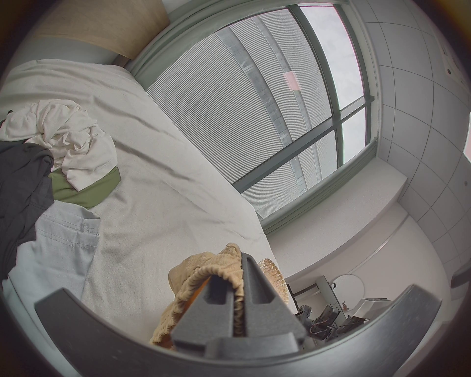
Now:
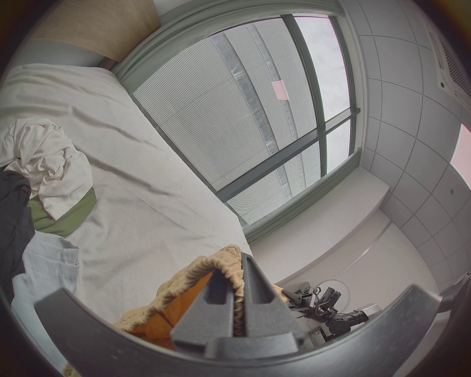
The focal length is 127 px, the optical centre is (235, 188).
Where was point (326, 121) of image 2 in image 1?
[341, 109]
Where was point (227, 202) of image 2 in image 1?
[243, 193]
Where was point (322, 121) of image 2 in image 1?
[336, 109]
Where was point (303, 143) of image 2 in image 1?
[317, 133]
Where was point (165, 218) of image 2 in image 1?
[187, 200]
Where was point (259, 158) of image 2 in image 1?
[274, 148]
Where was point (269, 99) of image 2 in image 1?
[282, 88]
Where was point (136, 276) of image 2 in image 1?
[158, 252]
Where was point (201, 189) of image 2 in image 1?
[218, 178]
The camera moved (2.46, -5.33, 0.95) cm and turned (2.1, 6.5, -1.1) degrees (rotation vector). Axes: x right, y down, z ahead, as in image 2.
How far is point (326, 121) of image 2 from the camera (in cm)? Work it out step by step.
In image 1: (341, 109)
Lens distortion: too large to triangulate
Depth by eye ≈ 143.8 cm
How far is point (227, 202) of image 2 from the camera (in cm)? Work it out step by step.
In image 1: (243, 193)
Lens distortion: small
Without the rotation = (243, 193) rotated by (-2.1, -6.5, 1.1) degrees = (228, 198)
Shift in y = 198 − 202 = -4 px, too small to triangulate
Depth by eye ≈ 156.8 cm
